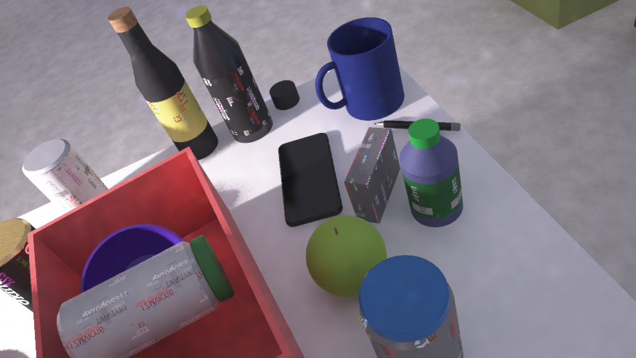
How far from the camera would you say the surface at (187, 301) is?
18.2 inches.
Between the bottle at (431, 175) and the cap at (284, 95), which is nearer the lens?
The bottle.
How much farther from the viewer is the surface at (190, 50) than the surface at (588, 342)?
80.6 inches.
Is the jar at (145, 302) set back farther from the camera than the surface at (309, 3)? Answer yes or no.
No.
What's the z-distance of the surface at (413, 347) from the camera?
15.4 inches.
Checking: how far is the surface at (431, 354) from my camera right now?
15.8 inches.
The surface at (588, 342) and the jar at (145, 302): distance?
15.4 inches.
